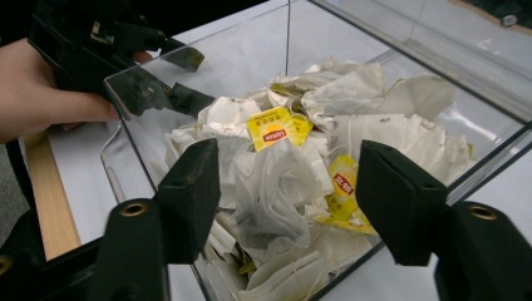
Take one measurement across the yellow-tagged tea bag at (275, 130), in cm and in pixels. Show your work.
Physical span ≈ 2.7 cm
Opposite edges: (252, 138), (293, 124)
Apparent span = √((293 − 252)² + (138 − 124)²) = 43 px
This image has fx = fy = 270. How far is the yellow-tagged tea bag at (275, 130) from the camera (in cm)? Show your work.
Depth = focal length × physical span / apparent span = 270 × 2.7 / 43 = 17.0 cm
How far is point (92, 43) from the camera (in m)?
0.20
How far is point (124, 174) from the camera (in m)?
0.23
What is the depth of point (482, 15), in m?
0.25
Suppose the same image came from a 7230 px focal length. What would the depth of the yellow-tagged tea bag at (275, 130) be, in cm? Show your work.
Depth = focal length × physical span / apparent span = 7230 × 2.7 / 43 = 454.0 cm
